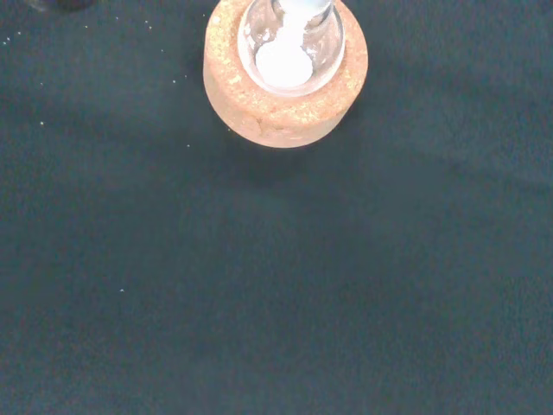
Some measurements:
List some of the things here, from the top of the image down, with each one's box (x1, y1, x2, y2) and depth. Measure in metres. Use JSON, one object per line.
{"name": "glass flask", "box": [238, 0, 345, 97], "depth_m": 0.238}
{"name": "white powder", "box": [256, 13, 314, 89], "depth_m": 0.242}

